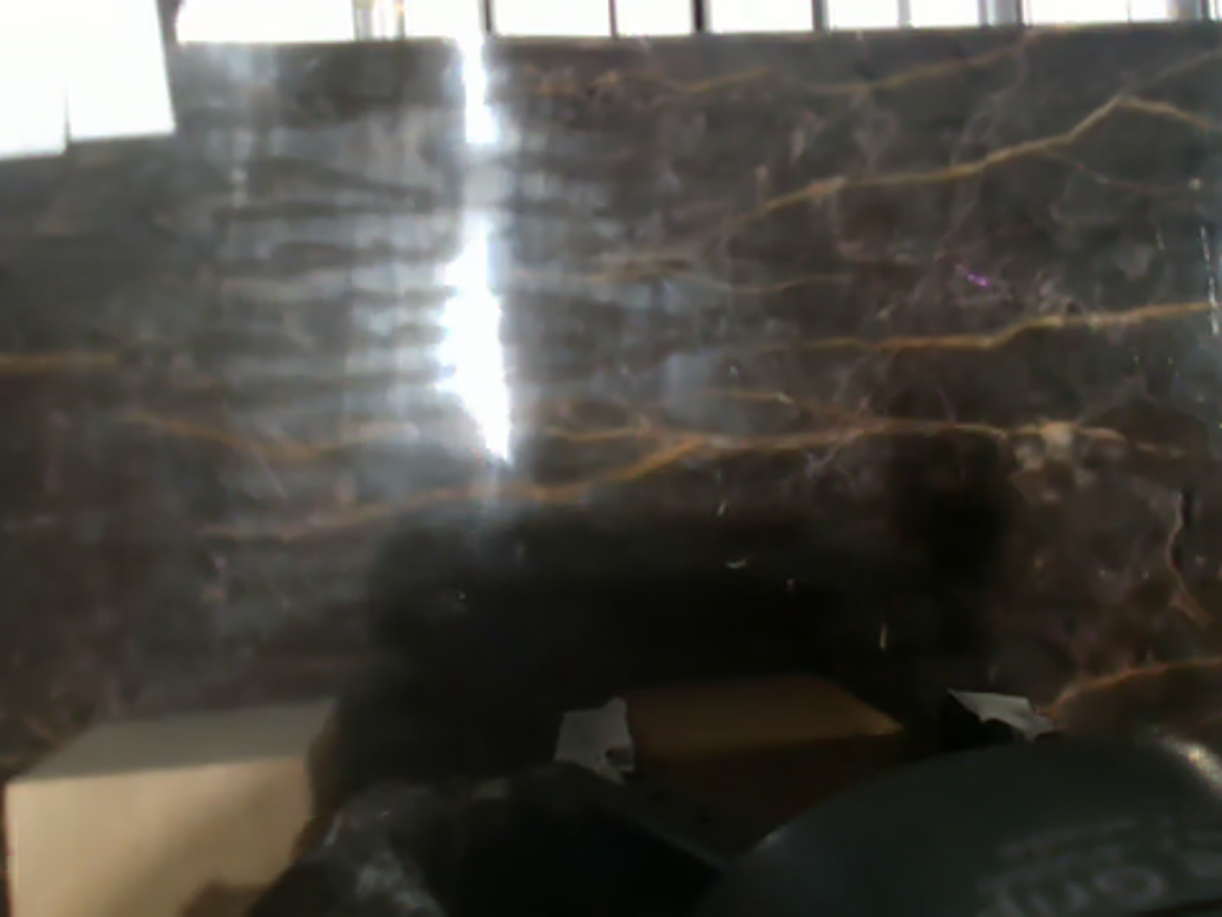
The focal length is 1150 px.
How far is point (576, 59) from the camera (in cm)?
24.3
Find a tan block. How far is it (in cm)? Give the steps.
Pixel: (156, 816)
Edges: (9, 833), (311, 802)
Apparent span = sqrt((311 - 9)^2 + (833 - 802)^2) = 304 px
Real span: about 4.7 cm
Distance from the camera = focal length * real span / apparent span = 1150 * 4.7 / 304 = 17.8 cm
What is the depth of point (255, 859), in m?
0.19
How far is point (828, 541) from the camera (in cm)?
24.9
